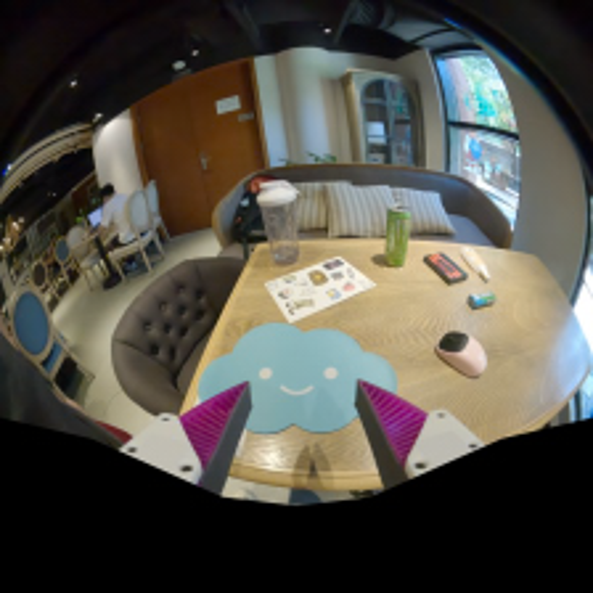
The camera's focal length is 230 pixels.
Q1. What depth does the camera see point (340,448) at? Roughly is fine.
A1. 25 centimeters

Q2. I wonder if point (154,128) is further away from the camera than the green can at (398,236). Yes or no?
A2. yes

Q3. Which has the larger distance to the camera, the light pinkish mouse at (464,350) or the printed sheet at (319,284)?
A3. the printed sheet

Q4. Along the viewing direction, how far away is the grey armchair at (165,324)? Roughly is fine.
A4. 68 centimeters

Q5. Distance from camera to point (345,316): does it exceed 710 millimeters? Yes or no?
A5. no

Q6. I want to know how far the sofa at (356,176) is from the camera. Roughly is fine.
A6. 138 centimeters

